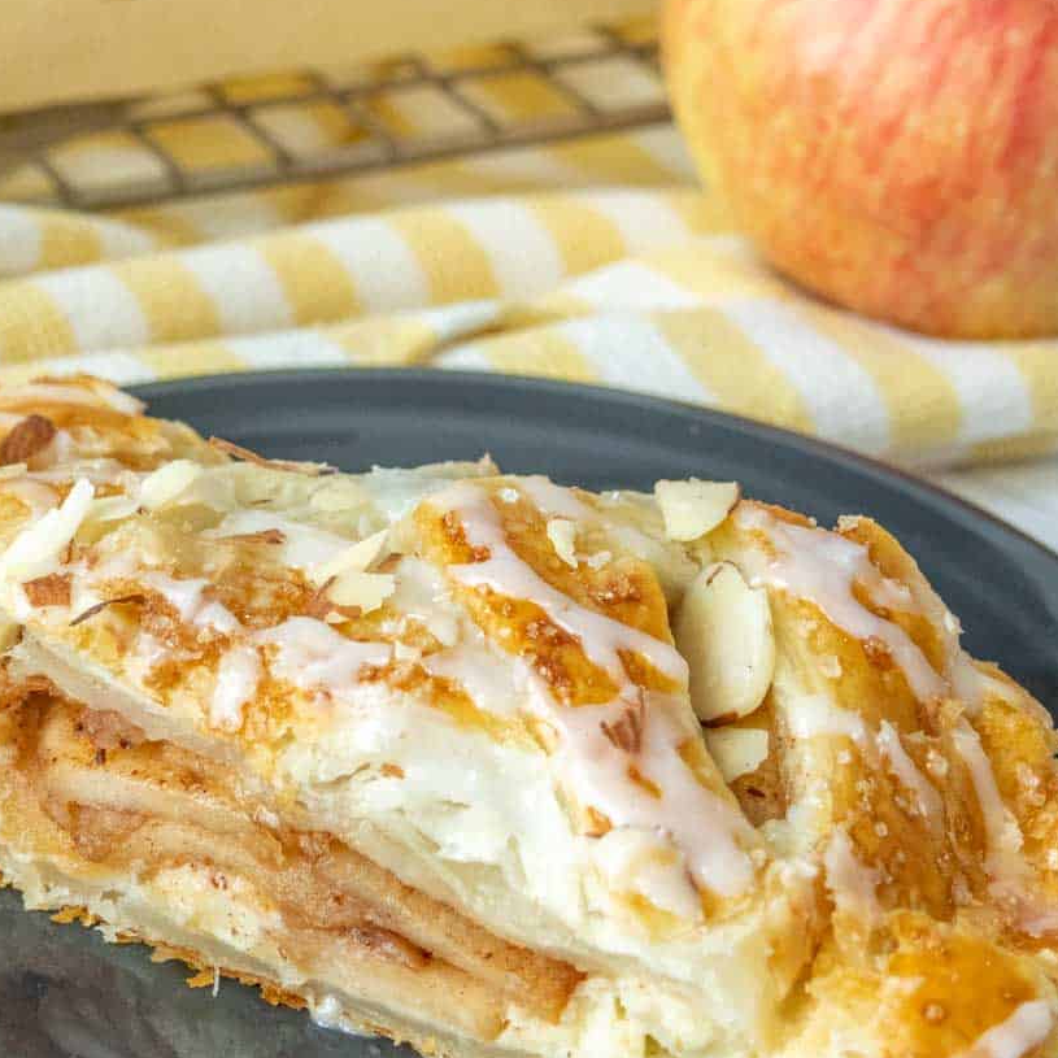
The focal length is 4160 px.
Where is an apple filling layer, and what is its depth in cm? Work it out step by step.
Position in the image: (257, 870)
Edges: (5, 749), (556, 1019)
Size in pixels = sqrt((556 - 5)^2 + (1019 - 749)^2) = 614 px
Real size ≈ 6.5 cm
Distance from the camera = focal length * real size / size in pixels = 4160 * 6.5 / 614 = 44.0 cm
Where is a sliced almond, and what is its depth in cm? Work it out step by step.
Position in the image: (725, 644)
Edges: (719, 562), (731, 723)
Size in pixels = sqrt((731 - 719)^2 + (723 - 562)^2) = 161 px
Real size ≈ 1.7 cm
Distance from the camera = focal length * real size / size in pixels = 4160 * 1.7 / 161 = 43.9 cm
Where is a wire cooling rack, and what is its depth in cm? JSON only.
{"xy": [281, 127], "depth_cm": 64.4}
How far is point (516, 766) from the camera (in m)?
0.421
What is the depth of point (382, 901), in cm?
43.4
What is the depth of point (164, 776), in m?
0.445
